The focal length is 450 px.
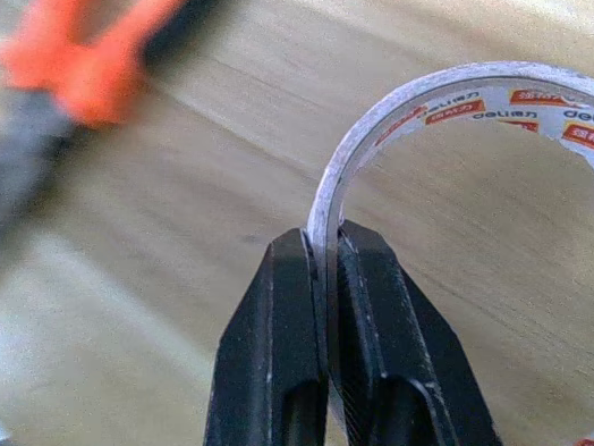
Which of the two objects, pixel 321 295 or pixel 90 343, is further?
pixel 90 343

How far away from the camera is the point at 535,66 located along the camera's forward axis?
0.294ft

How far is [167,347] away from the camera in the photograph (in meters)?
0.13

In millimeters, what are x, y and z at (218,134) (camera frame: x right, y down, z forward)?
(-25, -29, 143)

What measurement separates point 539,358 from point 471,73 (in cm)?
7.6

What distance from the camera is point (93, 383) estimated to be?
13.4 cm

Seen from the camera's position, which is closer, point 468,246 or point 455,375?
point 455,375

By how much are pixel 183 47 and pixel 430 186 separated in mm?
93

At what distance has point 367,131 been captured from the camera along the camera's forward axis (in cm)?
9.0

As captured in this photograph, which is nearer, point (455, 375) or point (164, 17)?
point (455, 375)

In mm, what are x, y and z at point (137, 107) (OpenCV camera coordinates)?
(-53, -39, 145)

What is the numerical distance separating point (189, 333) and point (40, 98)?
96 millimetres

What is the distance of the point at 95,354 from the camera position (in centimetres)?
13.5

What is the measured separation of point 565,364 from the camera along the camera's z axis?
4.60 inches

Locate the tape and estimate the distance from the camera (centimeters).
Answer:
(454, 91), 9.3 centimeters

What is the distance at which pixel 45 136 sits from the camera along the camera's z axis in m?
0.15

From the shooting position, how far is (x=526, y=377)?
11.7 centimetres

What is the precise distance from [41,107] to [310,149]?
0.09m
